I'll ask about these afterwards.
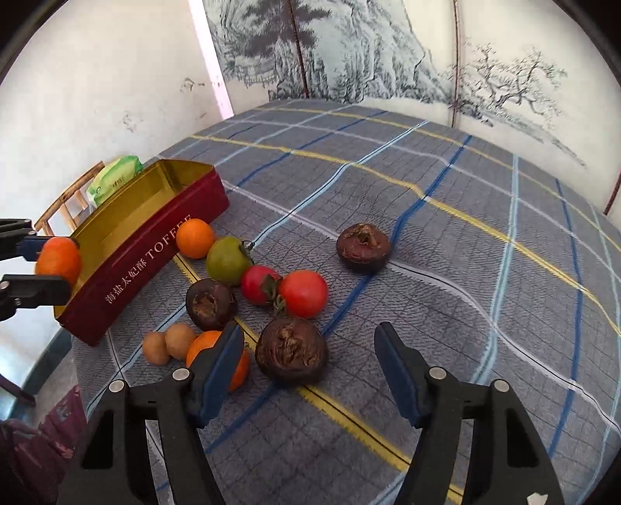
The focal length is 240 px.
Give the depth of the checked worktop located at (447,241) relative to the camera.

0.184 m

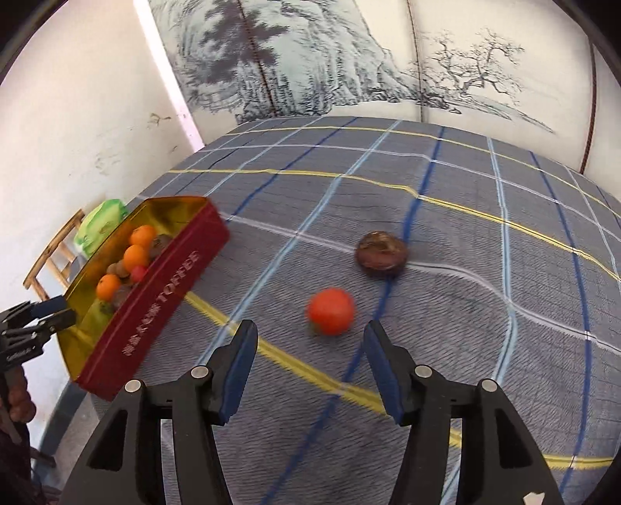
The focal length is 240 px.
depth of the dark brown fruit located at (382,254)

0.171 m

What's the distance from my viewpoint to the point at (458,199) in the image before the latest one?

0.222 m

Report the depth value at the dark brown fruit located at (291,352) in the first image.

0.120 m

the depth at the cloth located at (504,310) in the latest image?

0.125 m

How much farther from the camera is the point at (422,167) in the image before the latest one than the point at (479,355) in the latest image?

0.154 m

